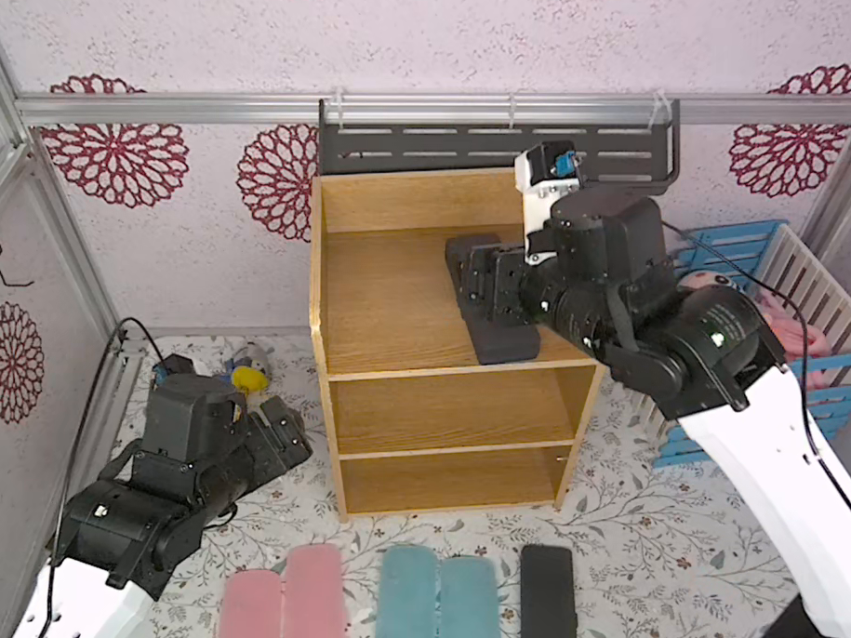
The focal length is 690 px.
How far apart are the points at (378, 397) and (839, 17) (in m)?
0.77
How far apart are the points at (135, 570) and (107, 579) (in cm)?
1.8
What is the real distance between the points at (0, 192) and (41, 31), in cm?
21.3
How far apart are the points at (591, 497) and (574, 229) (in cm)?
64.9
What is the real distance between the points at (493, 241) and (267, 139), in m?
0.57
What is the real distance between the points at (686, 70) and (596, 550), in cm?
66.5
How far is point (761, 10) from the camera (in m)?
0.88
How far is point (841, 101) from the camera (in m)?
0.97
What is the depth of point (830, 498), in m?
0.43
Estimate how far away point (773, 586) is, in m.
0.93
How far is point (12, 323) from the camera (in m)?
0.98
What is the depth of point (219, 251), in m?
1.16
